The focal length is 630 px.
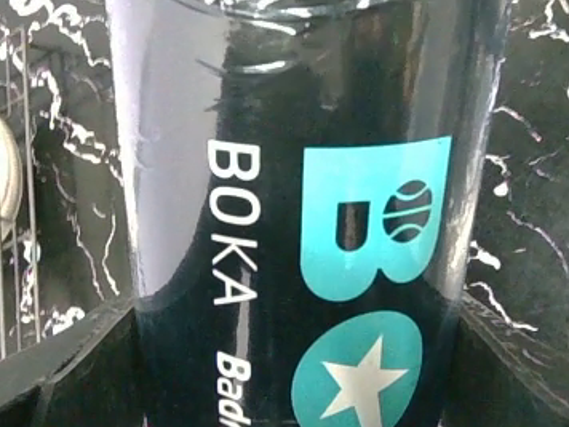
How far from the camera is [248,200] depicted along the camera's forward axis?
0.09m

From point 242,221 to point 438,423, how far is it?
0.07 metres

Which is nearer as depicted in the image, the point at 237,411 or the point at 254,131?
the point at 254,131

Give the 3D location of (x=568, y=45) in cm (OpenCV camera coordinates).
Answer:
(13.0, -7.7, 28.2)

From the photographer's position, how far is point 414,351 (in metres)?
0.10

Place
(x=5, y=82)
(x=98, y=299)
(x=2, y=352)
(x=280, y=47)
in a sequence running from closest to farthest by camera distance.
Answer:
(x=280, y=47) < (x=98, y=299) < (x=2, y=352) < (x=5, y=82)

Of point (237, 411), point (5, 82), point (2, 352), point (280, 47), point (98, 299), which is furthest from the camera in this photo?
point (5, 82)

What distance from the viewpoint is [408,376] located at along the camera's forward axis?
0.349ft

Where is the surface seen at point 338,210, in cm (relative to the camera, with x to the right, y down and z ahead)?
(0.8, 0.0, 8.8)

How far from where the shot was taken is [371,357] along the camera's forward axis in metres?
0.10

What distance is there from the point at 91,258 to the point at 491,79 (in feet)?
1.21

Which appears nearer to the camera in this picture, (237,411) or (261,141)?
(261,141)

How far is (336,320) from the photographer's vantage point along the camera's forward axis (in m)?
0.10

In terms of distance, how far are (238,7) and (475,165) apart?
0.152 feet

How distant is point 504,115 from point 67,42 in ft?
1.11

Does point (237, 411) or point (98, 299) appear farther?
point (98, 299)

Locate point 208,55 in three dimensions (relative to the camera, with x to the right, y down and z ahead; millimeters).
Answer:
(-10, -20, 81)

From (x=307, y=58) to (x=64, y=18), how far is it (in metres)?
0.46

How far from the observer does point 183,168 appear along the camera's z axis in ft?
0.30

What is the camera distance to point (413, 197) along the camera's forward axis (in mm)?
90

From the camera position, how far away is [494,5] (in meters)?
0.09

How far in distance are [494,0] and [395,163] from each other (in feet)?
0.09

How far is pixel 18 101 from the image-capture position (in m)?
0.49
